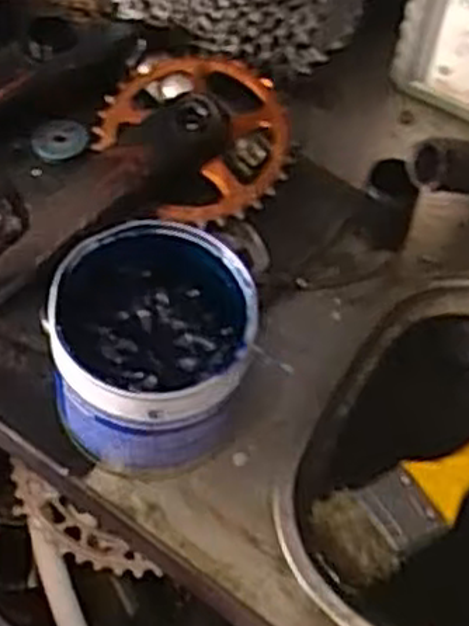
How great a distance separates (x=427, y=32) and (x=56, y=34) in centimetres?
26.5

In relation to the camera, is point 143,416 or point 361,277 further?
point 361,277

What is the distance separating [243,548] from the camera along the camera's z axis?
50.2 centimetres

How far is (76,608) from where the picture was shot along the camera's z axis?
0.616 metres

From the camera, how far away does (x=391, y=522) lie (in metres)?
0.495

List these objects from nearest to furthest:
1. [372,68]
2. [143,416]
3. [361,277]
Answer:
[143,416]
[361,277]
[372,68]

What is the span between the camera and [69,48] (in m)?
0.633

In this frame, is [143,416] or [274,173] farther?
[274,173]

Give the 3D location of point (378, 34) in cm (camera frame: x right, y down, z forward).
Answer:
(10.1, -19.7, 66.9)

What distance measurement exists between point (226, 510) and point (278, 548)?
1.26 inches

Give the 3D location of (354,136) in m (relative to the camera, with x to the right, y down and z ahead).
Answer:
(0.084, -0.125, 0.678)

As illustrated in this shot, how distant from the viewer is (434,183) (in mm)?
549

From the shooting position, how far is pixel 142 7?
675 mm

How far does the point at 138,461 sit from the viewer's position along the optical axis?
0.496 metres

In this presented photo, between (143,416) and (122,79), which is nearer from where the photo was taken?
(143,416)

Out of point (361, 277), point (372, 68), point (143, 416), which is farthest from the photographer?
point (372, 68)

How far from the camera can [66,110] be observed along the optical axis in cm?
63.2

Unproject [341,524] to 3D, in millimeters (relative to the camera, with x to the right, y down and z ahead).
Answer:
(50, 100, 489)

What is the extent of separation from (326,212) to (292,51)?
12.2cm

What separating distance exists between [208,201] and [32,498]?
0.219 meters

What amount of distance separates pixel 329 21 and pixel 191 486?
12.48 inches

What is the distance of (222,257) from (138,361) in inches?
3.01

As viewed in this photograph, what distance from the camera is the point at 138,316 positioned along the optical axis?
0.523 m
